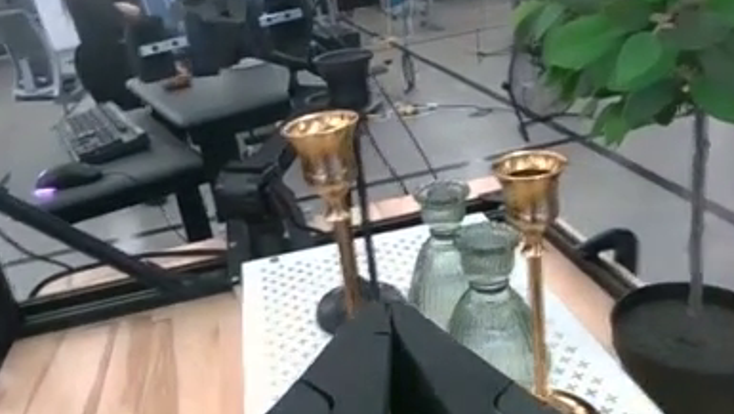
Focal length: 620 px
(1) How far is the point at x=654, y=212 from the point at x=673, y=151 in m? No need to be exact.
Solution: 0.8 metres.
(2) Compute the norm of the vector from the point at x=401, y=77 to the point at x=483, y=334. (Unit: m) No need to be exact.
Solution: 4.7 metres.
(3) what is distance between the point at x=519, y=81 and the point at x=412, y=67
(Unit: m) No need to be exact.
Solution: 0.9 metres.
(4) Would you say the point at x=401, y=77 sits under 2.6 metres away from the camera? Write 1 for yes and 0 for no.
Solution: 0
